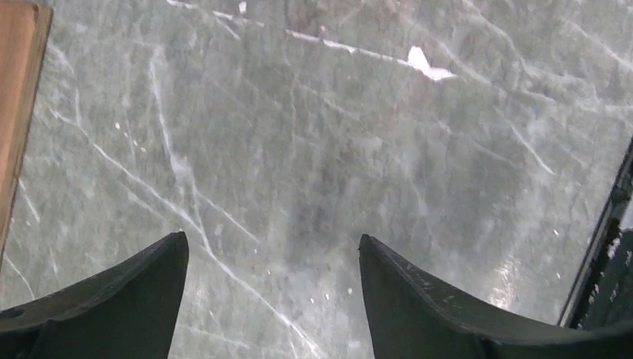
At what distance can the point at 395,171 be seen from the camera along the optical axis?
25.8cm

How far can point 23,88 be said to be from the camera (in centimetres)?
30.0

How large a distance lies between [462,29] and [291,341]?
0.750 feet

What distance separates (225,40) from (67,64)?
135 millimetres

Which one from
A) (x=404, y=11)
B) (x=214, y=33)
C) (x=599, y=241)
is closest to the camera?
(x=599, y=241)

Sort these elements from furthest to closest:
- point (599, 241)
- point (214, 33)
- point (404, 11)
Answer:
1. point (214, 33)
2. point (404, 11)
3. point (599, 241)

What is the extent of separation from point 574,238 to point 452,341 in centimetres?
21.6

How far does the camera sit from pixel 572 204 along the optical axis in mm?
241

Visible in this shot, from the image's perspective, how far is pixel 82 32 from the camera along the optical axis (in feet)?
1.00

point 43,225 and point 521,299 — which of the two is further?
point 43,225

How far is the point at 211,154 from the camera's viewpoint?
0.28 metres

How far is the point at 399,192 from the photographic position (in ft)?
0.84

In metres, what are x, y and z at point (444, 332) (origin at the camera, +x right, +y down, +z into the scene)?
(0.022, 0.026, 0.068)

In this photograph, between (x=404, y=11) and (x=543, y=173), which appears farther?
(x=404, y=11)

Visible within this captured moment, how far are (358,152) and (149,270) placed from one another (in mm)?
180

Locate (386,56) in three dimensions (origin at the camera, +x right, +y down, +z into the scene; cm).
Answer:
(4.5, -7.9, 26.4)

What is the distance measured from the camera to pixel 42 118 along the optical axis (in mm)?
307

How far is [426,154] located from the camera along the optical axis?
25.6 centimetres

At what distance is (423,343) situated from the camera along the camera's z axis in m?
0.08

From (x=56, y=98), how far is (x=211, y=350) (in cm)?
23.1

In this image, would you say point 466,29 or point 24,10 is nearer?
point 466,29

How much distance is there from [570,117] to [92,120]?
12.87 inches

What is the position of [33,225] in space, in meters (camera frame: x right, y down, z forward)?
(-0.227, 0.037, 0.302)
